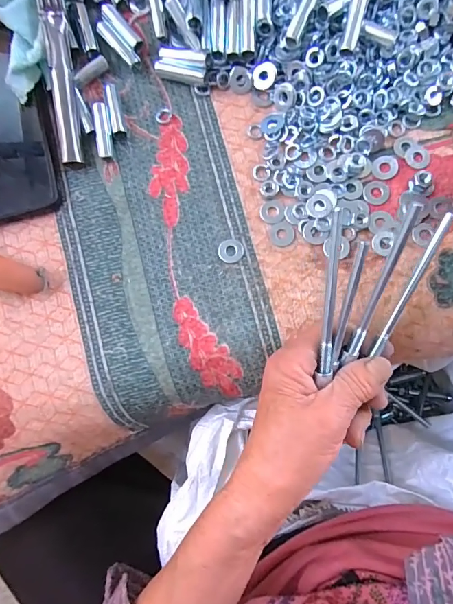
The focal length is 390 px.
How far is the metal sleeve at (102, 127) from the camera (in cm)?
30.5
